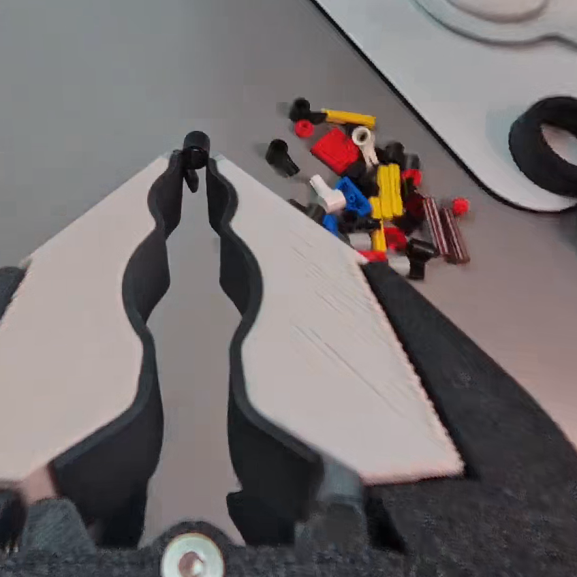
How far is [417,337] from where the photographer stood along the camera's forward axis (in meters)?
0.088

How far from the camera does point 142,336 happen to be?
0.082 meters

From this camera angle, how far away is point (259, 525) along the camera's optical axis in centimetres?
17.7

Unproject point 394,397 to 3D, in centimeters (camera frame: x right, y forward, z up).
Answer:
(1.3, 7.9, -1.4)

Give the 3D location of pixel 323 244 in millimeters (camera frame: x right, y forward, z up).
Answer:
(5, 103, 9)

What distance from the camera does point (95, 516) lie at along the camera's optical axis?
0.076 metres

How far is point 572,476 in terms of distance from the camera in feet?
0.242

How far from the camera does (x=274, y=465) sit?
7.6 cm

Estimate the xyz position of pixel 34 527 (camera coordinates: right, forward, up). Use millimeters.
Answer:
(-27, 58, -25)

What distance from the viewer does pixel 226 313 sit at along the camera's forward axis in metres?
0.195

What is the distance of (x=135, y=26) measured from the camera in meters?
0.226

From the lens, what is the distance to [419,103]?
24.4 centimetres
